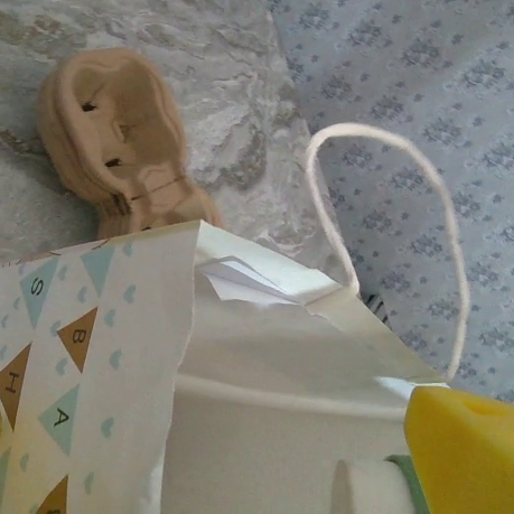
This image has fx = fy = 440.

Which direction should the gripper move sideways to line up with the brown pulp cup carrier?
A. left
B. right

A.

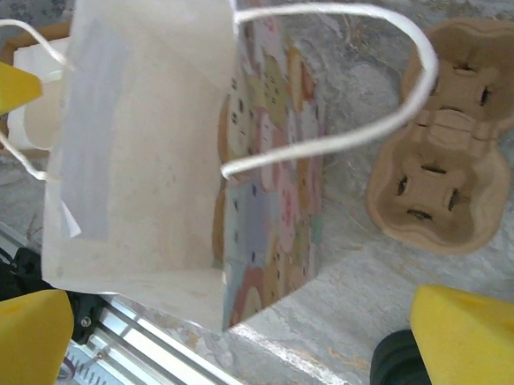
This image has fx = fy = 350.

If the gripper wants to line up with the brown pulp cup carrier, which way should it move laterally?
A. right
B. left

A.

